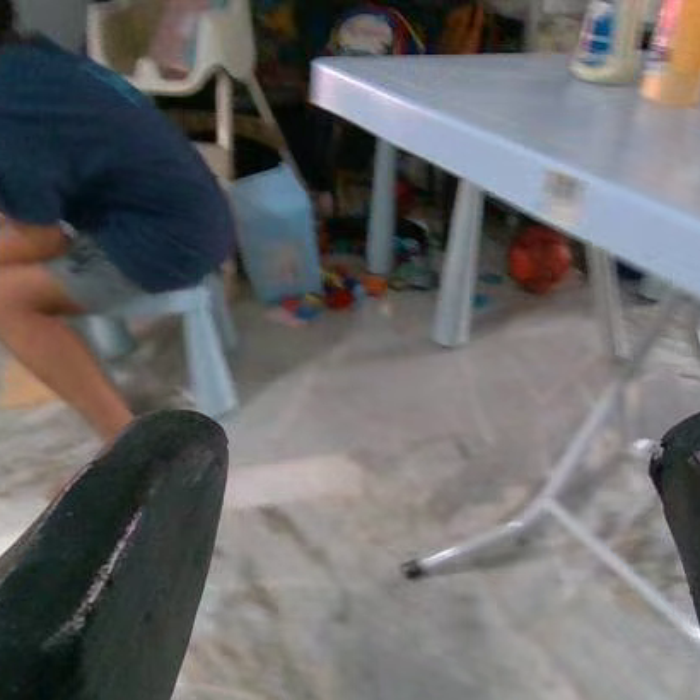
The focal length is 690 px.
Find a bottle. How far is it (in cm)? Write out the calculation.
Location: (605, 58)
Edge pixels: (580, 37), (640, 43)
Apparent size = √((640 - 580)² + (43 - 37)²) = 60 px
Physical size ≈ 6.5 cm
Distance = focal length × physical size / apparent size = 690 × 6.5 / 60 = 74.8 cm
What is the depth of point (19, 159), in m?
1.065
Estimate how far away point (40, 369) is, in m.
1.173
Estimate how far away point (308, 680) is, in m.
0.977
